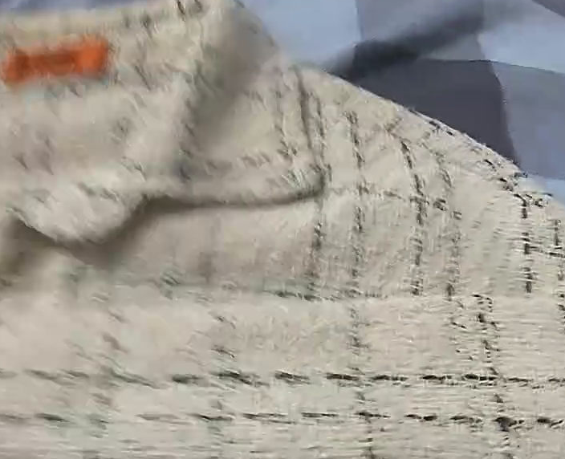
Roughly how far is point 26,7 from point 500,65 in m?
0.330

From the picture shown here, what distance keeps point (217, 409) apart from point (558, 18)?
35.5 cm

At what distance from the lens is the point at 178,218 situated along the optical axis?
0.519 feet

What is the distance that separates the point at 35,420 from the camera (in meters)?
0.121

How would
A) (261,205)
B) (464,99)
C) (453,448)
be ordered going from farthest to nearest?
(464,99) → (261,205) → (453,448)

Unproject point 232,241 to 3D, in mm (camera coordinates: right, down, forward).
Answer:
(-16, 3, 155)

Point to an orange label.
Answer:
(53, 61)

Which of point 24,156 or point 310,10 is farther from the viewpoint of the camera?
point 310,10

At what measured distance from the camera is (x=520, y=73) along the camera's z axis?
26.9 cm

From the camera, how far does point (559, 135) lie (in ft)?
0.799

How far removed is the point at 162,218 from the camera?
0.518ft

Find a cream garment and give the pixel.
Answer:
[243, 330]

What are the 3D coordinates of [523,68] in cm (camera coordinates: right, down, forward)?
(14.5, -10.8, 27.2)

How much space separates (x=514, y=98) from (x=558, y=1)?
0.153 m

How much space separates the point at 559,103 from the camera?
258 millimetres

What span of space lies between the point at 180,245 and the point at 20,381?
65 millimetres

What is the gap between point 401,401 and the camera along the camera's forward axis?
0.128 m

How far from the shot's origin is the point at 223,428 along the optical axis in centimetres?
12.3

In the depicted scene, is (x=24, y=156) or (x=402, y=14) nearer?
(x=24, y=156)
